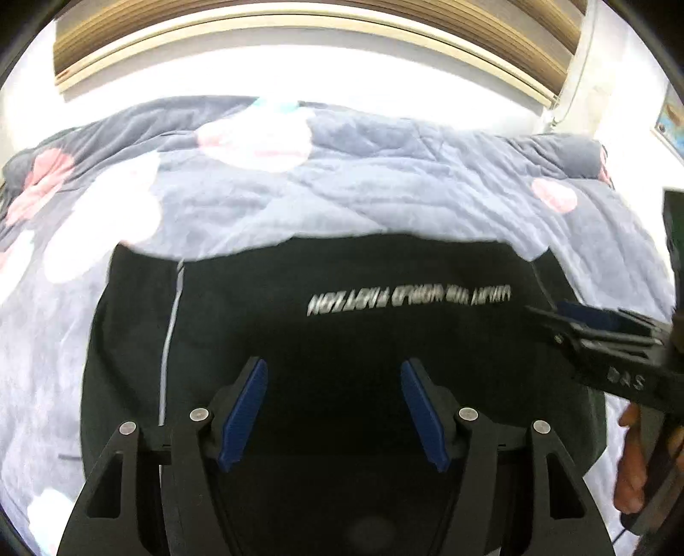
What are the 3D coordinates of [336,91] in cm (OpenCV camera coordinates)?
(-0.1, -50.1, 52.5)

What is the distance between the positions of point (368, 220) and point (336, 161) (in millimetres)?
171

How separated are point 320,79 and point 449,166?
14.79 inches

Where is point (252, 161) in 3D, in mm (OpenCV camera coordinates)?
(-153, -234, 420)

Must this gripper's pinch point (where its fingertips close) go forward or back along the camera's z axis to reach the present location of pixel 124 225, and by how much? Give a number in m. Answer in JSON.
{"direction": "forward", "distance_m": 0.167}

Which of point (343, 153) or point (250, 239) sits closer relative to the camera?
point (250, 239)

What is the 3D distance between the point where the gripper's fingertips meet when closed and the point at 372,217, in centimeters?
30.5

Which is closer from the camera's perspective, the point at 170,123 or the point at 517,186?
the point at 170,123

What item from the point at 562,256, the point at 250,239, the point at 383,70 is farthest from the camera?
the point at 383,70

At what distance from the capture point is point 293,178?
41.7 cm

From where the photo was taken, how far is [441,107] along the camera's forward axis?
57.4 cm

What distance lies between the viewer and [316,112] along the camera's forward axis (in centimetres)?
50.6

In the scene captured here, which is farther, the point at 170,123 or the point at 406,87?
the point at 406,87

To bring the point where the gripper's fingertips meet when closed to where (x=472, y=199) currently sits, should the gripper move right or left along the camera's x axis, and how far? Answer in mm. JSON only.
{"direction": "right", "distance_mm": 275}

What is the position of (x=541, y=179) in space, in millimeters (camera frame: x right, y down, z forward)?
(543, -297, 499)

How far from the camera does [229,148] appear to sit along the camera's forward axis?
1.404ft

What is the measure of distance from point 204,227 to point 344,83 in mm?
508

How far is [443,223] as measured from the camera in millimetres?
415

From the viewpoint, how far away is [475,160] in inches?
21.06

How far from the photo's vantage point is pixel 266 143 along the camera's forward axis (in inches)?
17.52

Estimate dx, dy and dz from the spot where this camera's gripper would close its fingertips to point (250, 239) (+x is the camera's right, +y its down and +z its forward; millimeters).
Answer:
(-112, -103, 197)

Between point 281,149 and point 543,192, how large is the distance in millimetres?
632

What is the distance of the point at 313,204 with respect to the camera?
0.385 m

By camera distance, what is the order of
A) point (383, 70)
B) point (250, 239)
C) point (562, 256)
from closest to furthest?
point (250, 239) < point (562, 256) < point (383, 70)

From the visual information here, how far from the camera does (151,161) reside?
0.380 metres

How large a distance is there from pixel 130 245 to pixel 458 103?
0.844 meters

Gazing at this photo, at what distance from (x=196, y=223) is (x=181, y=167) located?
0.543ft
